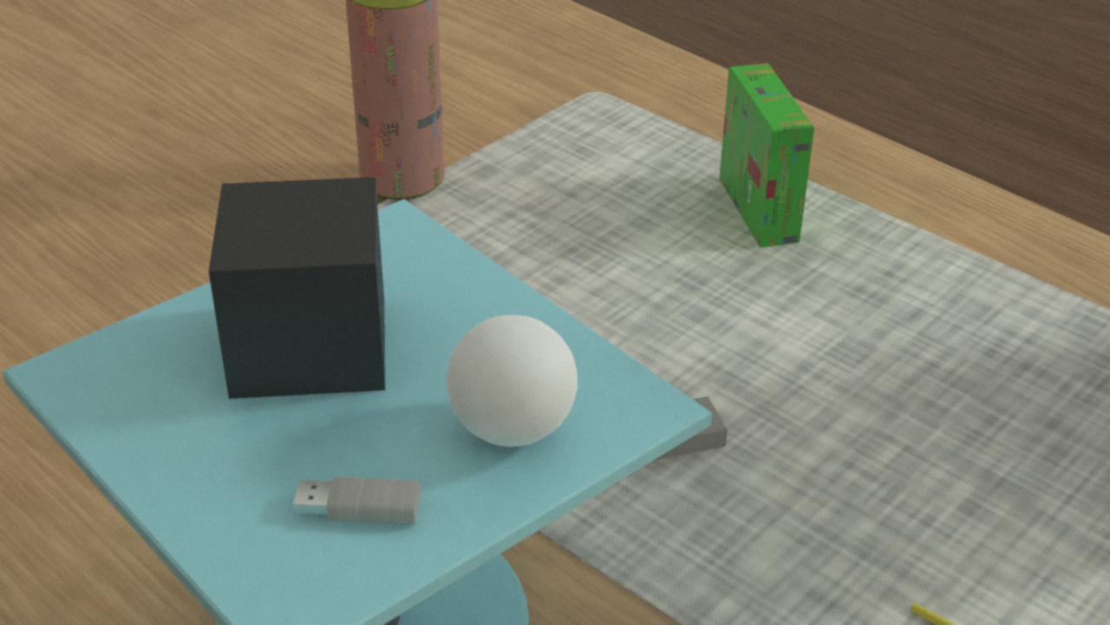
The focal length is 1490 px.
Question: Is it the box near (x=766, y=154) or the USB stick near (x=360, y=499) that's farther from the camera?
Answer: the box

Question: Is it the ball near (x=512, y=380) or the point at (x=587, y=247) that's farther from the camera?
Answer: the point at (x=587, y=247)

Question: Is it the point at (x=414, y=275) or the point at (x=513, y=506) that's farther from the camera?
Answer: the point at (x=414, y=275)

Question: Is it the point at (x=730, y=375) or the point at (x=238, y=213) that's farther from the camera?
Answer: the point at (x=730, y=375)

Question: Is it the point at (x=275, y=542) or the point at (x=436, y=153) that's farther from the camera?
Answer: the point at (x=436, y=153)

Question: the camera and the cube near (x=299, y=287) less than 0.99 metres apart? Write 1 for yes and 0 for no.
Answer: 1

